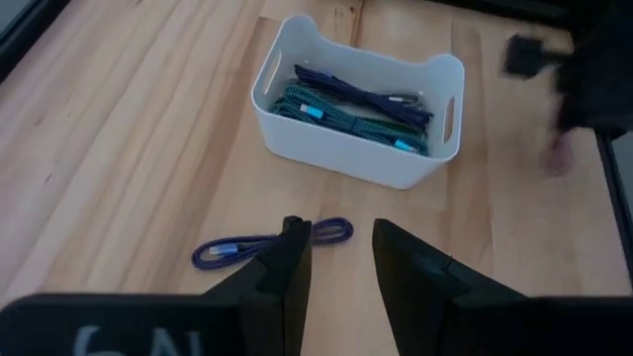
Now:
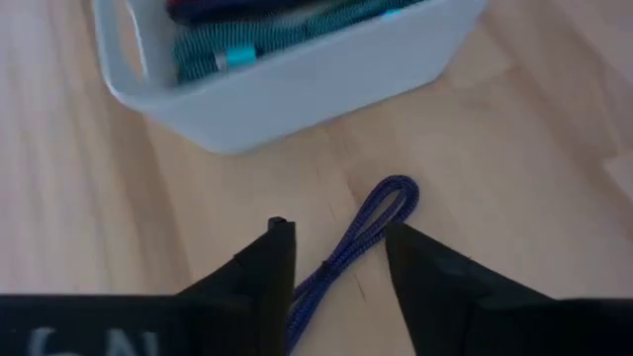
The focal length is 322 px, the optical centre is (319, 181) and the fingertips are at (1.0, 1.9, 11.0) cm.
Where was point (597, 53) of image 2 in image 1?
[491, 235]
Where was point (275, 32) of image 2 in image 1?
[338, 113]
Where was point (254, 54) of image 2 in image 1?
[321, 117]
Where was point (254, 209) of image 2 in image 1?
[266, 194]
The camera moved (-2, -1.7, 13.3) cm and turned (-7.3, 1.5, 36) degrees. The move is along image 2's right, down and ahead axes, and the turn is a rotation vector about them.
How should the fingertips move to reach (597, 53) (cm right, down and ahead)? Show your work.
Same point in image 1: (491, 235)
Lens distortion: small
With the camera's turn undone = (491, 235) rotated by (7.3, -1.5, -36) degrees = (469, 88)
Shift in x = 469 - 597 = -128 px
Pixels from centre = 469 - 319 = 150 px
Depth = (focal length * move right - pixels from centre * move ahead) / shift = (322 * (-2) - 150 * 13.3) / (-128) = (-644 - 1995) / (-128) = -2639 / (-128) = 20.6 cm
Right of the camera: about 18.1 cm
Down from the camera: about -8.3 cm
Offset = (right, down, depth) - fingertips = (18.1, -8.3, 20.6) - (1.0, 1.9, 11.0) = (17.1, -10.2, 9.6) cm
Between the fingers? no
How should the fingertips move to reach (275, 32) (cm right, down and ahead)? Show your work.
Same point in image 1: (338, 113)
Lens distortion: small
With the camera's turn undone = (338, 113) rotated by (7.3, -1.5, -36) degrees = (273, 76)
Shift in y = 76 - 32 = 44 px
Pixels from centre = 76 - 181 = -105 px
Depth = (focal length * move down - pixels from centre * move ahead) / shift = (322 * (-1.7) - (-105) * 13.3) / 44 = (-547.4 - (-1396.5)) / 44 = 849.1 / 44 = 19.3 cm
Right of the camera = (x - centre x) * depth / focal length = (275 - 319) * 19.3 / 322 = -2.6 cm
Down from the camera = (y - centre y) * depth / focal length = (32 - 181) * 19.3 / 322 = -8.9 cm
Offset = (right, down, depth) - fingertips = (-2.6, -8.9, 19.3) - (1.0, 1.9, 11.0) = (-3.6, -10.8, 8.3) cm
Between the fingers? no
